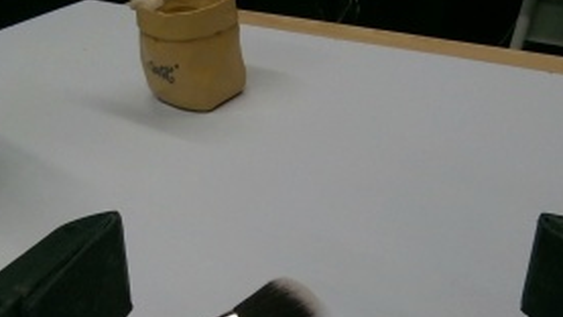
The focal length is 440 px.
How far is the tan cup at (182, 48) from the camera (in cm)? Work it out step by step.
Physical span ≈ 7.6 cm
Edge pixels: (140, 54), (239, 41)
Span in pixels = √((239 − 140)² + (54 − 41)²) = 100 px
Depth = focal length × physical span / span in pixels = 440 × 7.6 / 100 = 33.4 cm
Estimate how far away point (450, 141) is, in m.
0.297
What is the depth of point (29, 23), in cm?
55.2
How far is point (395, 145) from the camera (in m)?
0.297
